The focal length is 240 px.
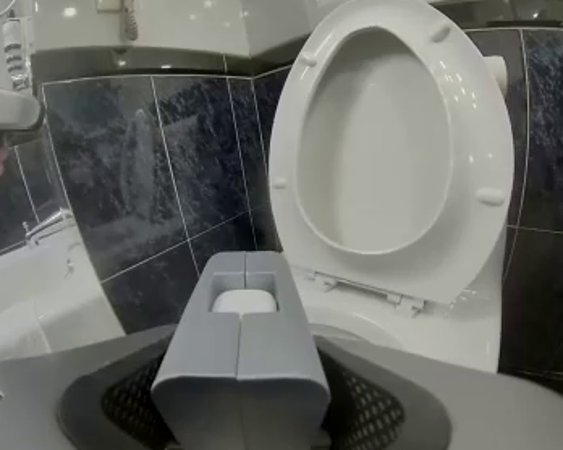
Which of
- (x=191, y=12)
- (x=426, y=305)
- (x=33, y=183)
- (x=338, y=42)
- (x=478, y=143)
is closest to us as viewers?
(x=478, y=143)

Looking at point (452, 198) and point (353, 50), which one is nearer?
point (452, 198)

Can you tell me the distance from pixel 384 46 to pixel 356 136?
140 mm

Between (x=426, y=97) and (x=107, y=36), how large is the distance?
576mm

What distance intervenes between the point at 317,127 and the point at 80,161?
1.415 ft

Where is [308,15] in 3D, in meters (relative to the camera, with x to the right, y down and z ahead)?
(0.081, -0.527, 0.494)

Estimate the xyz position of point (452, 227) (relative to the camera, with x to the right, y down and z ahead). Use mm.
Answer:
(197, 6, 256)

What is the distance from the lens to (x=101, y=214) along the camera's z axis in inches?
15.85

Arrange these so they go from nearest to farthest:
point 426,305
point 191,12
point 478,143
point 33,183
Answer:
point 478,143, point 426,305, point 191,12, point 33,183

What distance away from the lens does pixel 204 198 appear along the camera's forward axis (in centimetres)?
60.4

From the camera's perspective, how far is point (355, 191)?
37.7cm

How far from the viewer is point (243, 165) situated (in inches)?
27.48

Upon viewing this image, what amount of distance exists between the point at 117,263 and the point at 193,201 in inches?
9.09

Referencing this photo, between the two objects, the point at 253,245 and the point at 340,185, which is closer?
the point at 340,185

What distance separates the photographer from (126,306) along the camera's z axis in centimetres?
47.2

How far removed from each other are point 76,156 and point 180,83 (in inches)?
11.42

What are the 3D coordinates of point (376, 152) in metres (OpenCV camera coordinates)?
(0.143, -0.106, 0.347)

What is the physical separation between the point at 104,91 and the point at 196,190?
308 mm

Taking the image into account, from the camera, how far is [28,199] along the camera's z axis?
0.546 m

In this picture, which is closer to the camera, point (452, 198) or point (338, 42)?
point (452, 198)

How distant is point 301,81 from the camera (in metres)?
0.352

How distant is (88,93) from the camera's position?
0.334m

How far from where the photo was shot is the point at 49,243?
60.1 cm
